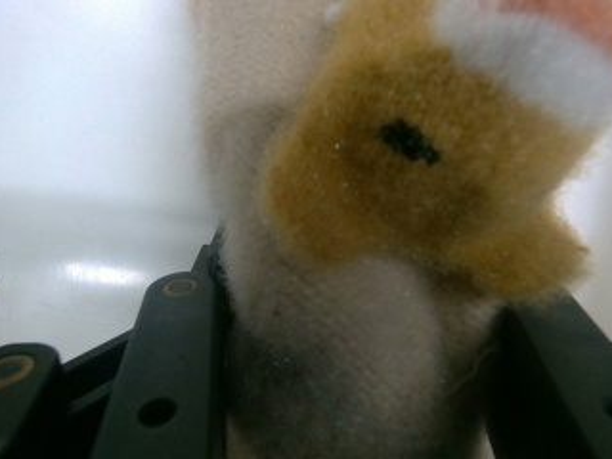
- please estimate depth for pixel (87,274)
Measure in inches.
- About 4.3 inches.
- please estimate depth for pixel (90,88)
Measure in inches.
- About 3.9 inches.
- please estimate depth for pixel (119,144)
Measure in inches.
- About 4.1 inches.
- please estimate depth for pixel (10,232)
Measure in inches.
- About 4.1 inches.
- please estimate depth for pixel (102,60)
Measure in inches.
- About 3.9 inches.
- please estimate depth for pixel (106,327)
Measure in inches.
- About 4.5 inches.
